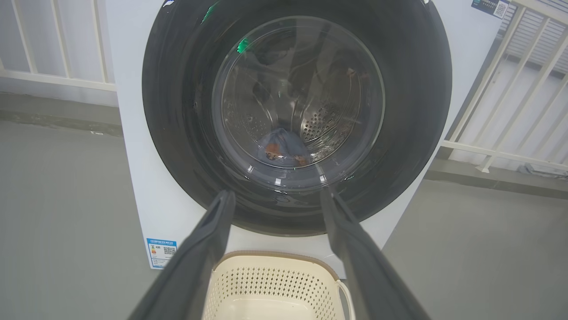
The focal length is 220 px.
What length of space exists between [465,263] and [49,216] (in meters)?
1.330

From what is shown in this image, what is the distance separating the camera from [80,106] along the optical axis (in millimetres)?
1043

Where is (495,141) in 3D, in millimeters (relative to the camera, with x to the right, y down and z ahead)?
(1115, -70, 1090)

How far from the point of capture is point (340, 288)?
0.437m

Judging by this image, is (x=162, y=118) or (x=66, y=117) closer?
(x=162, y=118)

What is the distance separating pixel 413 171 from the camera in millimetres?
369

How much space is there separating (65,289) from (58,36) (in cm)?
98.4

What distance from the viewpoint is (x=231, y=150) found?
0.401m

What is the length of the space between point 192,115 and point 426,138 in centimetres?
37.6

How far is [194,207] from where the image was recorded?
1.433 feet

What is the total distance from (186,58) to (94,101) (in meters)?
1.125

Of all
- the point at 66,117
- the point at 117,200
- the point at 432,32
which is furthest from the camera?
the point at 66,117

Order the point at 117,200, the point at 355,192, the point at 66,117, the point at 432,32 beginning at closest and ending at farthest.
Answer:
the point at 432,32, the point at 355,192, the point at 117,200, the point at 66,117

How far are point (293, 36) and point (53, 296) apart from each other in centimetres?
70.8

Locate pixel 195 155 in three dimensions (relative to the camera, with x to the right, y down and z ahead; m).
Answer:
(-0.149, 0.001, 0.366)

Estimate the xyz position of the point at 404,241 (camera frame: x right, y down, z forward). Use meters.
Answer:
(0.434, 0.311, 0.764)

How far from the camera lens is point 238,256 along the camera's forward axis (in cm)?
46.4

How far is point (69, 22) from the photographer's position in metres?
0.824

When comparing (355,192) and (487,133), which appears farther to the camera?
(487,133)

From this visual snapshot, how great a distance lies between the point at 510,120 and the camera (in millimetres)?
1030

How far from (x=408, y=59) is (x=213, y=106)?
302 millimetres

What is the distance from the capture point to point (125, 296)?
0.459m

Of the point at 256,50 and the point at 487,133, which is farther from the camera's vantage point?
the point at 487,133
